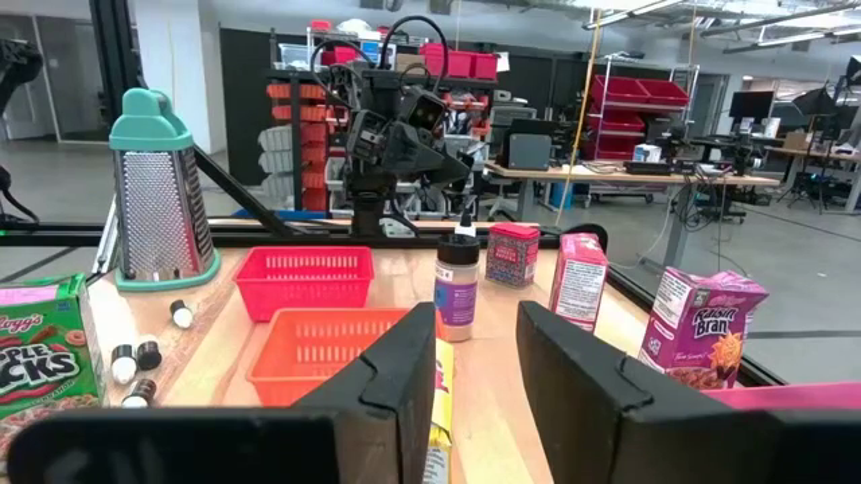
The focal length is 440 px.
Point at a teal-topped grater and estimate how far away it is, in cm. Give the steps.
Position in the image: (168, 254)
Edge pixels: (159, 92), (168, 288)
Size in the image = √((168 - 159)² + (288 - 92)²) = 196 px
Real size ≈ 24.7 cm
Distance from the camera = focal length · real size / size in the image = 440 · 24.7 / 196 = 55.4 cm
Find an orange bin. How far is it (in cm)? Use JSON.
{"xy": [318, 338], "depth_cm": 41.0}
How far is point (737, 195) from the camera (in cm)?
333.0
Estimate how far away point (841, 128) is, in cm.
435.2
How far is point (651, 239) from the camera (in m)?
3.697
